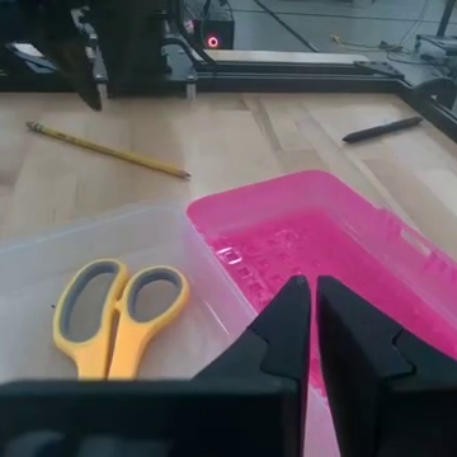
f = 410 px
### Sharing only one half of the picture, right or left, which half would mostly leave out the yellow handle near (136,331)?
Right

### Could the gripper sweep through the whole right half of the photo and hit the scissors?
No

